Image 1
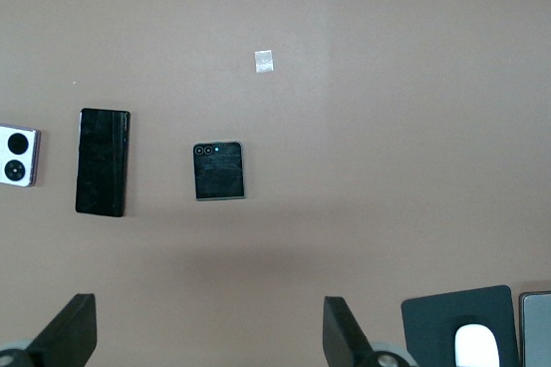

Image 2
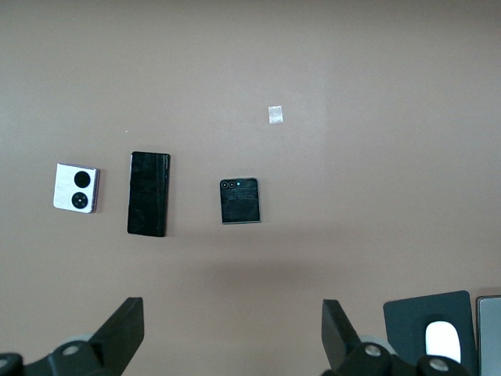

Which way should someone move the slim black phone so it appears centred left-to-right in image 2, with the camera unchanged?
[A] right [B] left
[A]
